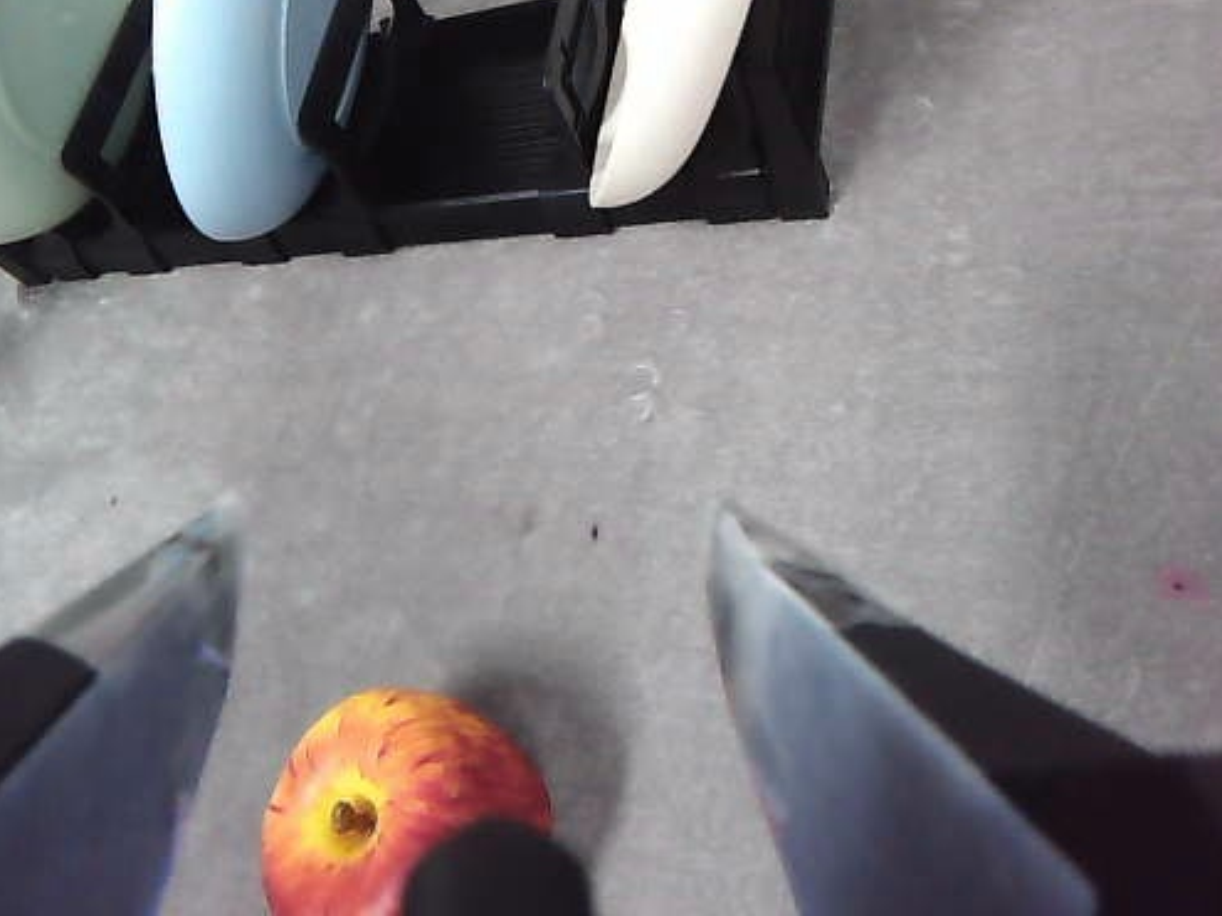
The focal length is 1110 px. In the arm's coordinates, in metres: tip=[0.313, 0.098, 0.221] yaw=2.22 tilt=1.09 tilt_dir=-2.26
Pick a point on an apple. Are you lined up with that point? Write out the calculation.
Apple: at (406, 801)
Where the gripper would land, going straight down: (803, 892)
Offset right in the picture ≈ -0.081 m
Offset up in the picture ≈ 0.014 m
Picture right, in the arm's axes = (cos(yaw), sin(yaw)) = (cos(2.22), sin(2.22)) = (-0.605, 0.797)
Picture up, in the arm's axes = (-sin(yaw), cos(yaw)) = (-0.797, -0.605)
Move = offset right × picture right + offset up × picture up = -0.081 × (-0.605, 0.797) + 0.014 × (-0.797, -0.605) = (0.038, -0.073) m
New position = tip + move = (0.313, 0.098) + (0.038, -0.073) = (0.351, 0.025) m
Length of the move = √(0.038² + (-0.073)²) = 0.082 m
Lined up (within 0.02 m)? 0.082 ≥ 0.02, so no
